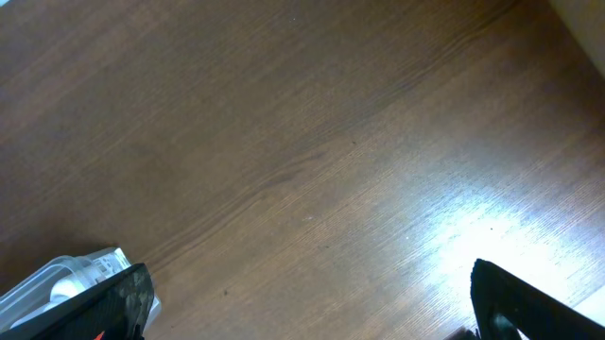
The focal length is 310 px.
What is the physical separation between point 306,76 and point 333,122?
0.238ft

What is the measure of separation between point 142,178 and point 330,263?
281 mm

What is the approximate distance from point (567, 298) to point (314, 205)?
1.223 ft

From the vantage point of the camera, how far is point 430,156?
1.368 ft

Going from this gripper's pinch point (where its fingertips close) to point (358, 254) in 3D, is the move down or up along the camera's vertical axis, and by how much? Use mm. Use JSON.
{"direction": "down", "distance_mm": 82}

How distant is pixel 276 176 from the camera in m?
0.42

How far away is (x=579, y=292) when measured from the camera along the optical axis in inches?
16.50

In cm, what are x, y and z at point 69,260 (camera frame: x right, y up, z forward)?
(-24.6, -9.8, 32.5)

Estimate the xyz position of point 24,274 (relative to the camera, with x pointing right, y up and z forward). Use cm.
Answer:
(-37.7, -14.5, 41.6)

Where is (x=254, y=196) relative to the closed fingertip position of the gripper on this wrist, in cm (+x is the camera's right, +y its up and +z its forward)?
(-6.1, -0.3, 32.2)

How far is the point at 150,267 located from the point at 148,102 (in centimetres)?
22.5

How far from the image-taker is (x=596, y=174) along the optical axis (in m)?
0.42

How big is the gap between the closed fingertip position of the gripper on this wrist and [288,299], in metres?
0.35

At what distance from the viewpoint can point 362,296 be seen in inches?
16.45

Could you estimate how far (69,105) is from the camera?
0.42 meters

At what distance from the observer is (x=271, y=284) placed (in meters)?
0.42

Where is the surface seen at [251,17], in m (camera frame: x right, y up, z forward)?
(-0.065, 0.207, 0.416)

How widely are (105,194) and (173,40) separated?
9.06 inches

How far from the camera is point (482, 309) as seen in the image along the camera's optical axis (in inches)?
3.35

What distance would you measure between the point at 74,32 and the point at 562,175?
699 mm

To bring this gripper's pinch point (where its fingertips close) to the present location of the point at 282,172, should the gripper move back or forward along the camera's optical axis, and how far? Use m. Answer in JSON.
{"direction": "forward", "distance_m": 0.322}

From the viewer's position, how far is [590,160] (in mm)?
418
